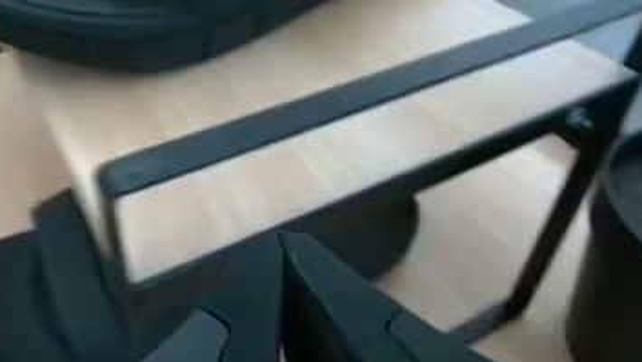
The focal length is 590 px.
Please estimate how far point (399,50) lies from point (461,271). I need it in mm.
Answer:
around 156 mm
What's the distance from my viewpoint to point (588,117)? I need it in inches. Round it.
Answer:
around 9 in
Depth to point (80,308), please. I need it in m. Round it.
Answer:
around 0.27 m
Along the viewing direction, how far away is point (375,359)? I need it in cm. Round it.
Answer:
around 6 cm
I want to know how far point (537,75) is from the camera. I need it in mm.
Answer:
around 213 mm
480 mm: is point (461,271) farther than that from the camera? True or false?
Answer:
false
